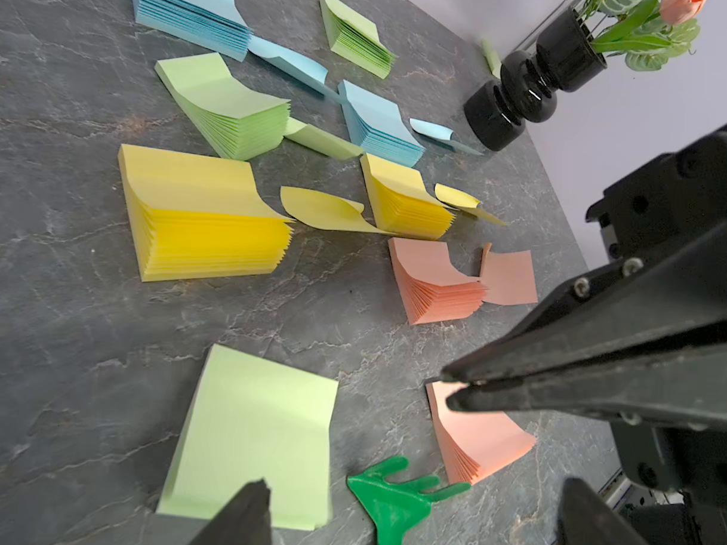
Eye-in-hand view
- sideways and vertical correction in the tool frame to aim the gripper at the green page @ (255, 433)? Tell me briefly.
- It's 7.8 cm left and 7.5 cm down.
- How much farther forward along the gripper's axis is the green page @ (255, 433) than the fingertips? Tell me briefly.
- That'd be 9.0 cm.
